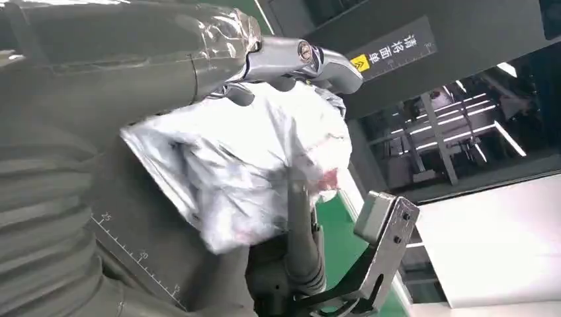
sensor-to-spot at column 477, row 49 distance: 343mm.
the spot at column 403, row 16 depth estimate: 344mm.
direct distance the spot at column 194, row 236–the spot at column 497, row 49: 420mm.
